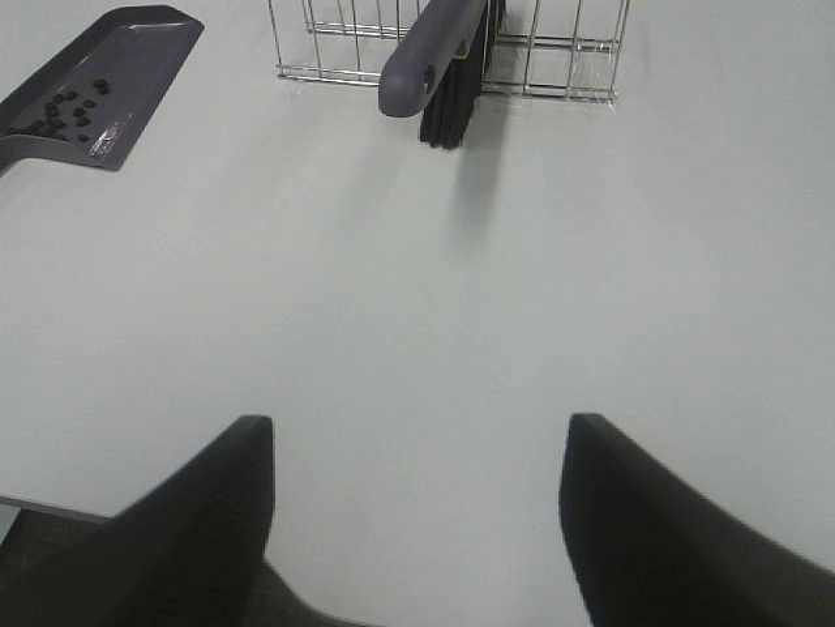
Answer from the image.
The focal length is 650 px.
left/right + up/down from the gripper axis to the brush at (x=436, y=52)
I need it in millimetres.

16 millimeters right, 66 millimeters up

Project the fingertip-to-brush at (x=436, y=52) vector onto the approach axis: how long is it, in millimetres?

286 millimeters

